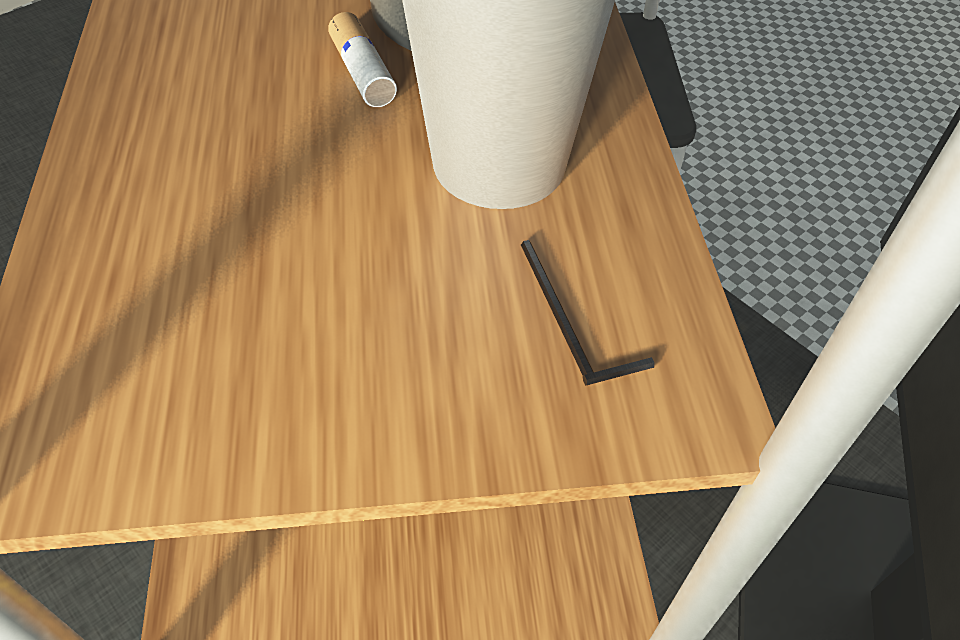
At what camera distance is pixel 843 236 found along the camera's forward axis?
2017mm

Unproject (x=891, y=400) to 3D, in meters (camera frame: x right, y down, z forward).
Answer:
(0.863, 0.169, 1.727)

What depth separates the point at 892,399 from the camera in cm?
172.8

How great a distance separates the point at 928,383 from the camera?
1.757 feet

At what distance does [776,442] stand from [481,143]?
0.435 ft

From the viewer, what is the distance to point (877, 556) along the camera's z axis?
60.6 cm

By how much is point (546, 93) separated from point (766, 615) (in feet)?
1.511

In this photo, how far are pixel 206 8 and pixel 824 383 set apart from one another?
31.9 centimetres

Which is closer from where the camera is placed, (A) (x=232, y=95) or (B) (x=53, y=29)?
(A) (x=232, y=95)

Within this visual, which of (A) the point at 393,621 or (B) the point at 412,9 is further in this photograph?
(A) the point at 393,621

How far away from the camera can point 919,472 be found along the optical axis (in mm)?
524

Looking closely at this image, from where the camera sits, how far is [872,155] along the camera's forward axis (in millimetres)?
2204

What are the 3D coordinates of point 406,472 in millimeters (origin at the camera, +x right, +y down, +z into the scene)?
(-21, 44, 237)

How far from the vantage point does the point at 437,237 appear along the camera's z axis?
0.965 feet

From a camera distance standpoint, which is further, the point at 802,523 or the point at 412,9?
the point at 802,523

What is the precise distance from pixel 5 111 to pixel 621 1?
84.15 inches

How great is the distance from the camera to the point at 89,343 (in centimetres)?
26.3
